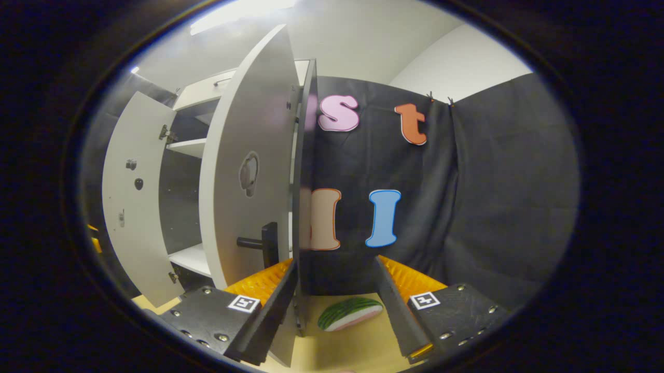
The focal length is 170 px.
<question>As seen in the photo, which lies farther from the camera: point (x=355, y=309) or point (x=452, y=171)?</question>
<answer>point (x=452, y=171)</answer>
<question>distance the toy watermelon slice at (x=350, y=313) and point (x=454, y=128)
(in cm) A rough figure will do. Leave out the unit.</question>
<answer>126</answer>
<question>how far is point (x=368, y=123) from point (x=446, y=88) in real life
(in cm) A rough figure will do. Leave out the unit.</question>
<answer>88</answer>
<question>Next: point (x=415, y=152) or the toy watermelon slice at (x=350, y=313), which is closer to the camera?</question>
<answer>toy watermelon slice at (x=350, y=313)</answer>
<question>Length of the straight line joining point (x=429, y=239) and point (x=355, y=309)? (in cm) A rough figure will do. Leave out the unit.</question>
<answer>57</answer>
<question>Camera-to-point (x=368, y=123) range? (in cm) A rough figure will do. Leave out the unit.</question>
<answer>73</answer>
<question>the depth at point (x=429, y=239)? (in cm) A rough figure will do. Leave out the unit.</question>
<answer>77</answer>
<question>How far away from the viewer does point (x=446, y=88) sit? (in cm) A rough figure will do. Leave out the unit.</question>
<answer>81</answer>
